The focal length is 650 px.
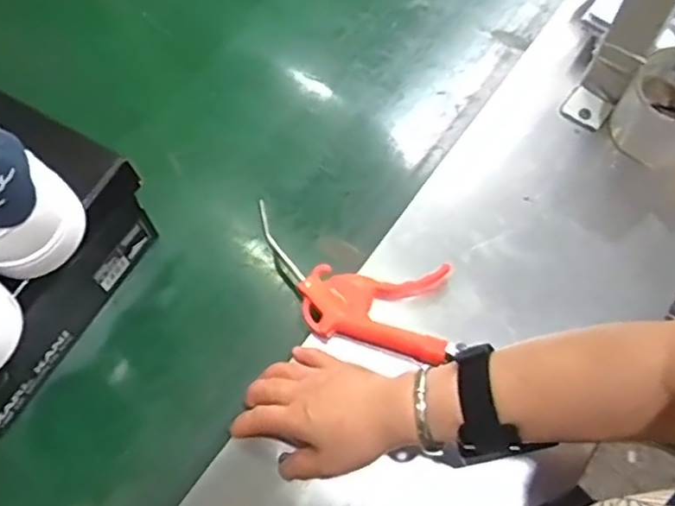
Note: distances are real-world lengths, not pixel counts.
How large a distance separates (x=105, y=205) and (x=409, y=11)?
16.24 inches

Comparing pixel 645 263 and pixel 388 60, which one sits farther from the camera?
pixel 388 60

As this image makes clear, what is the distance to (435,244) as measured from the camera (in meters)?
0.590

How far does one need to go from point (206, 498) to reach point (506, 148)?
41.4 centimetres

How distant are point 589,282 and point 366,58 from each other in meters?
0.331

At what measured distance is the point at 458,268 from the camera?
575 mm

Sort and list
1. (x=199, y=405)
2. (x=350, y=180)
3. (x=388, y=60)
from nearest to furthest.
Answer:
(x=199, y=405) < (x=350, y=180) < (x=388, y=60)

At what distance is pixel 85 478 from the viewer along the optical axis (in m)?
0.528

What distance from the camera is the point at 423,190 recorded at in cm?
62.4

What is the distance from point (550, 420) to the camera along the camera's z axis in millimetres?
383

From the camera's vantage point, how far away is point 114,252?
0.571m

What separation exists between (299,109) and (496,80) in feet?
0.708

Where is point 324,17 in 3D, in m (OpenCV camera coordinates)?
(-0.015, -0.264, 0.729)

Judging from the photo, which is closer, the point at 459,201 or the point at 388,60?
the point at 459,201

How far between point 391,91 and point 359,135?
0.271 feet

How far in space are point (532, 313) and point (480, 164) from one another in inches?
6.24

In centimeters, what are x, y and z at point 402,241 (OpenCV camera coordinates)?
(6.0, -1.1, 60.6)

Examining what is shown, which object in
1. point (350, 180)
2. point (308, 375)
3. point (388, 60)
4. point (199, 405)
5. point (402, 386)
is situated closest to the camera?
point (402, 386)

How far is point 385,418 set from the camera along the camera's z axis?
1.412 feet

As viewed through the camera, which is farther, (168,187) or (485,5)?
(485,5)

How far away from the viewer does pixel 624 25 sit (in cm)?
56.5

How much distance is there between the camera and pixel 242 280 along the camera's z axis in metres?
0.605

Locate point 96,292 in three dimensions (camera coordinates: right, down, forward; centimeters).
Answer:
(-21.3, 3.5, 57.1)
